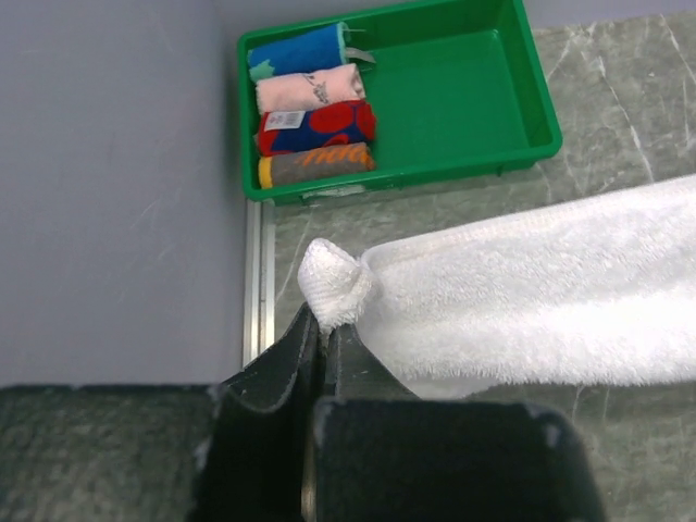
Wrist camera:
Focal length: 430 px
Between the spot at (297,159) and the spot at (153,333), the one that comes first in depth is the spot at (153,333).
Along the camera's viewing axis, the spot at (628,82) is 22 in out.
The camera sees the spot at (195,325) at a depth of 17 in.
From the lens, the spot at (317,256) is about 5 in away.
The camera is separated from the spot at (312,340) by 4 in.
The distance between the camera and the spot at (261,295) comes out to 21 in.
